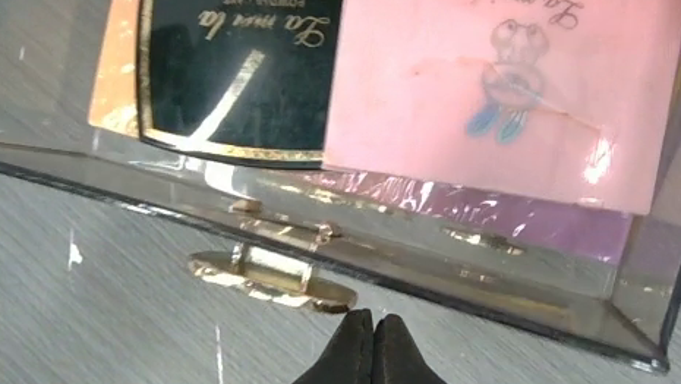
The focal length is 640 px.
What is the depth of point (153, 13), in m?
0.15
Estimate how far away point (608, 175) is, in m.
0.13
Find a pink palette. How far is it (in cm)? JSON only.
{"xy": [508, 54], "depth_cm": 12.9}
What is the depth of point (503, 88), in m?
0.13
